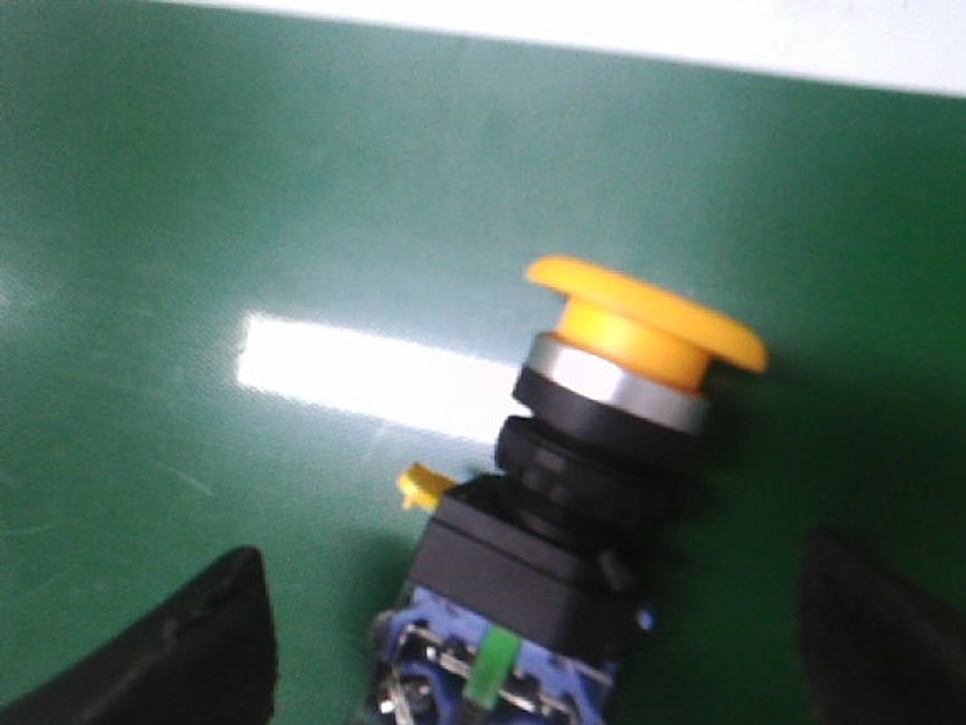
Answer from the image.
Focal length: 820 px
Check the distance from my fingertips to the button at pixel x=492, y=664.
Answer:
approx. 1.2 cm
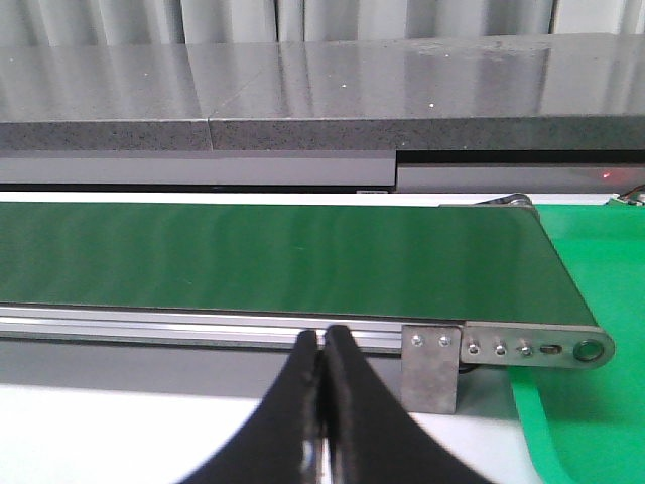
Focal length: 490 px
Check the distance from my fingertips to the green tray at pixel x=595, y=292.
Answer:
approx. 38.0 cm
